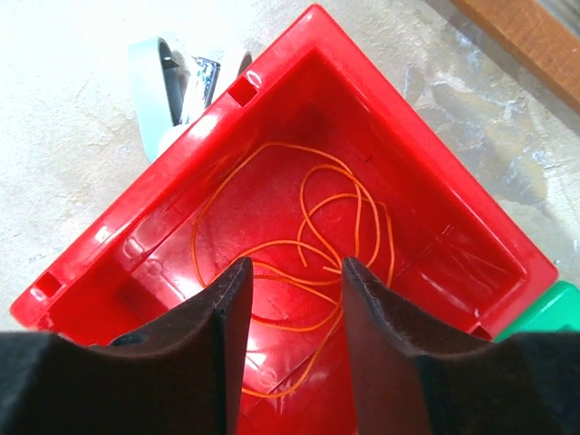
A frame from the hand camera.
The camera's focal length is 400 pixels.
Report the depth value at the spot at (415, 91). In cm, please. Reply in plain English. It's about 19.7 centimetres away.
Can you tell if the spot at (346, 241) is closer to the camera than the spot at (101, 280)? No
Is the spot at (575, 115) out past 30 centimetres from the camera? No
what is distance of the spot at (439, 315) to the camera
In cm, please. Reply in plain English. 14.9 centimetres, roughly.
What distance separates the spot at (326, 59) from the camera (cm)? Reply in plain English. Roughly 12.0 centimetres.
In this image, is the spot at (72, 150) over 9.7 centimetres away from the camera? Yes
